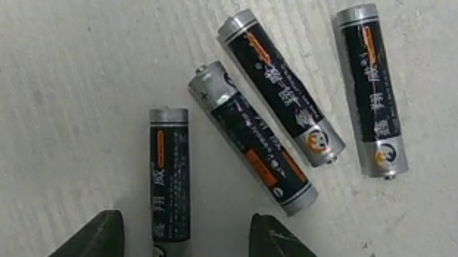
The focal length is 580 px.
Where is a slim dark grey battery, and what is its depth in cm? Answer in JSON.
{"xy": [283, 91], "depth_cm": 14.1}
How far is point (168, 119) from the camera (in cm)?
14.7
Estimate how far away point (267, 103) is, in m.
0.145
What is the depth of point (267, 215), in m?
0.144
